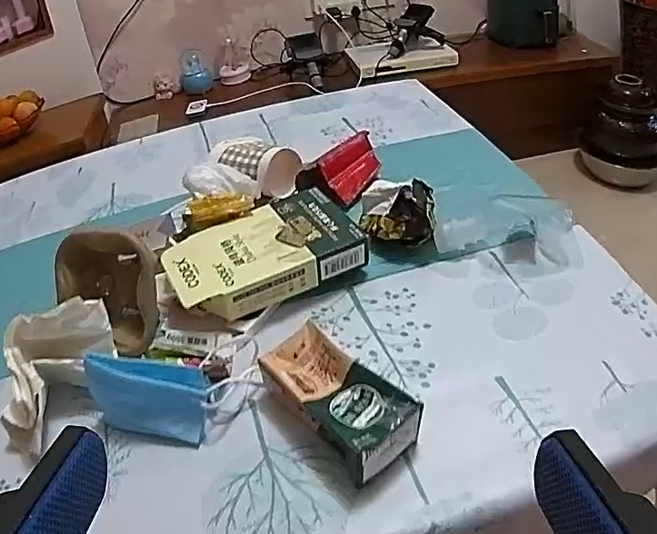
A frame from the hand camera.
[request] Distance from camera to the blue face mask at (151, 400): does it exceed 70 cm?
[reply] No
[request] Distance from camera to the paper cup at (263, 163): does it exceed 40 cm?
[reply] Yes
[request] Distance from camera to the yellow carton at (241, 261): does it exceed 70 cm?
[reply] No
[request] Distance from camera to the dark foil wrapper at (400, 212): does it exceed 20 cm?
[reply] Yes
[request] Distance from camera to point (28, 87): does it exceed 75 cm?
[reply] Yes
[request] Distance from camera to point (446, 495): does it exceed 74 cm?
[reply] No
